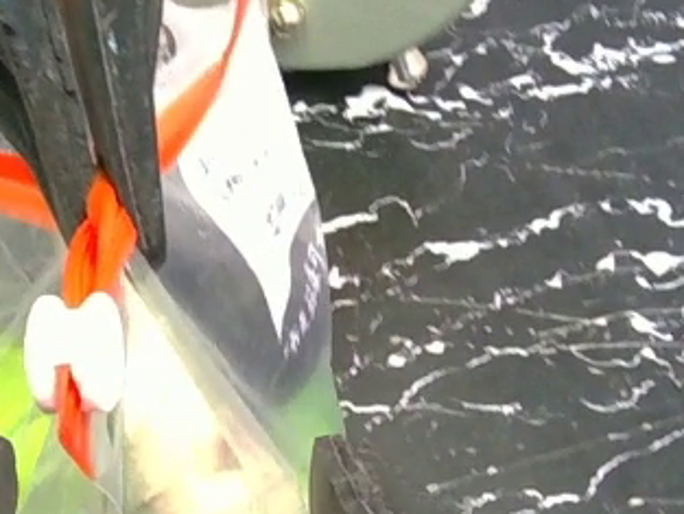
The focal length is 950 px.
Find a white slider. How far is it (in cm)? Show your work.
Location: (73, 333)
Opposite edges: (25, 353), (125, 353)
Span in pixels = 125 − 25 = 100 px
True span ≈ 1.3 cm
Depth = focal length × true span / span in pixels = 950 × 1.3 / 100 = 12.3 cm
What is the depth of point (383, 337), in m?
0.46
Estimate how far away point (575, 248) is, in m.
0.51
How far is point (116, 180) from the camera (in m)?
0.15
